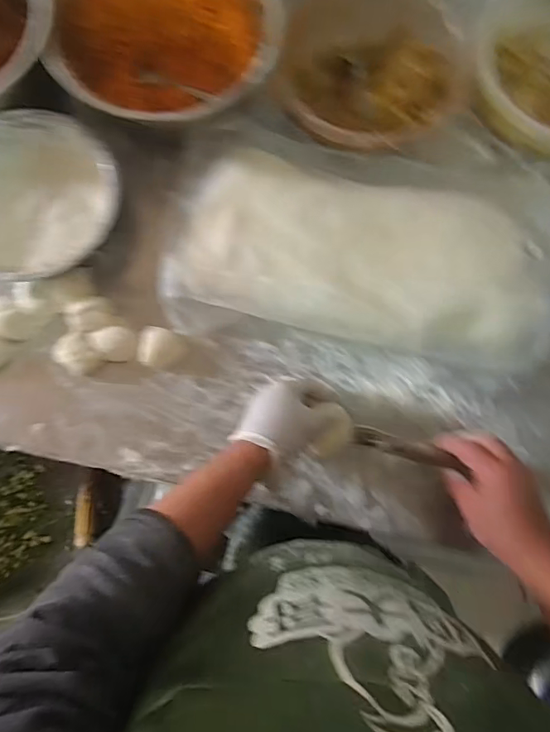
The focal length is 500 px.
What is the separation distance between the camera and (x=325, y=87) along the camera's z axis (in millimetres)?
679

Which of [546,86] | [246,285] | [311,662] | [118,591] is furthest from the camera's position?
[546,86]

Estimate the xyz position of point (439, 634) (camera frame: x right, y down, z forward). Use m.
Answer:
(0.104, 0.171, 0.338)

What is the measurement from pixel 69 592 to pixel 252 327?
1.224ft

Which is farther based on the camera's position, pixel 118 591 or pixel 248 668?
pixel 118 591

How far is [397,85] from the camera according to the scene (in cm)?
63.1

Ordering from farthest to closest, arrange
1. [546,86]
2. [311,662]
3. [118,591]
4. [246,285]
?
[546,86], [246,285], [118,591], [311,662]

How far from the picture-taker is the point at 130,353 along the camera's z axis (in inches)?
24.74

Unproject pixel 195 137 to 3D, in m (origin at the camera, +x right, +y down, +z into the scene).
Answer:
(-0.106, -0.307, 0.644)

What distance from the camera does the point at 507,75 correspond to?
687mm

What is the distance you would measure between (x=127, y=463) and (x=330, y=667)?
1.302ft

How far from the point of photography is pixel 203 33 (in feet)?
2.194

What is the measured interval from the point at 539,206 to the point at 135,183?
21.29 inches

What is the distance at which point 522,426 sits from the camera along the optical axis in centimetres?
64.6

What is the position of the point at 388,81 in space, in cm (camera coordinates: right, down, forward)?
(14.6, -37.1, 63.5)

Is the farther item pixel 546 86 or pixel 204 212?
pixel 546 86

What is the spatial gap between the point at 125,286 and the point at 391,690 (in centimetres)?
53.7

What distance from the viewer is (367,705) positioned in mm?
268

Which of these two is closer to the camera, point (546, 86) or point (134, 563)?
point (134, 563)

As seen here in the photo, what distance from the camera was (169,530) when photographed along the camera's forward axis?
42.7 centimetres

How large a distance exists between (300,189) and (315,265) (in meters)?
0.100

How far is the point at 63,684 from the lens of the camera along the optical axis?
1.017 feet

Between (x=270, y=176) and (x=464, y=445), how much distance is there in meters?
0.393
